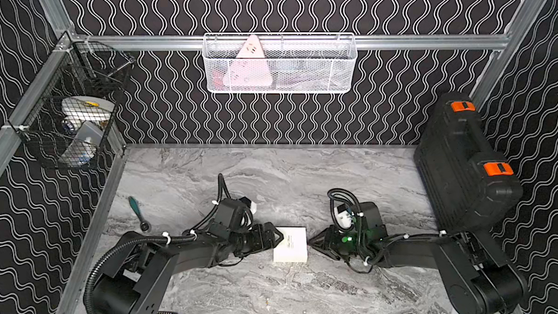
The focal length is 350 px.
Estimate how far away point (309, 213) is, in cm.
105.3
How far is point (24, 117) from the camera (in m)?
0.74
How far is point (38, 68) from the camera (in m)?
0.83
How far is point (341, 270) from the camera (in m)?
0.94
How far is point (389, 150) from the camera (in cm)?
121.8
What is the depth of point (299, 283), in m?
0.92
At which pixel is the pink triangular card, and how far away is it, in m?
(253, 67), 0.878 m
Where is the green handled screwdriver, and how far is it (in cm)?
(134, 206), 106.0 cm
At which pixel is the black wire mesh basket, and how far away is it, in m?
(71, 120), 0.839 m
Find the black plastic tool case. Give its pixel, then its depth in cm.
(453, 157), 92.2 cm
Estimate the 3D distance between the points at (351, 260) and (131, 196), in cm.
69.6
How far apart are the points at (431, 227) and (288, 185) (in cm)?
44.8
